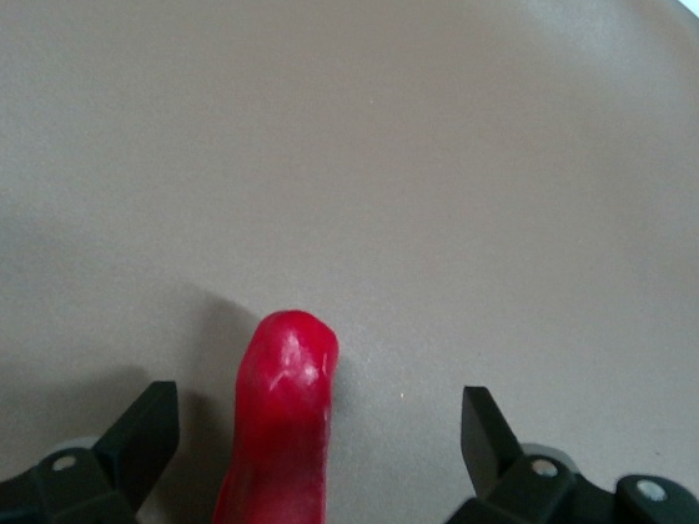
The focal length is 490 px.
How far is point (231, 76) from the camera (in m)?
0.185
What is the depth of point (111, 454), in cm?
11.4
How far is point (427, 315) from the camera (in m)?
0.205
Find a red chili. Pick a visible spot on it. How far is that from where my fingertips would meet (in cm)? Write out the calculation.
Where the fingertips would meet: at (320, 413), depth ≈ 16.4 cm
Red chili: at (273, 487), depth ≈ 13.2 cm
Ahead = object depth − fingertip depth = 13.2 − 16.4 = -3.2 cm
Right of the fingertips ≈ -1.1 cm
Down from the fingertips ≈ 0.8 cm
Straight-line distance = √(ahead² + right² + down²) = √((-3.2)² + (-1.1)² + 0.8²) = 3.5 cm
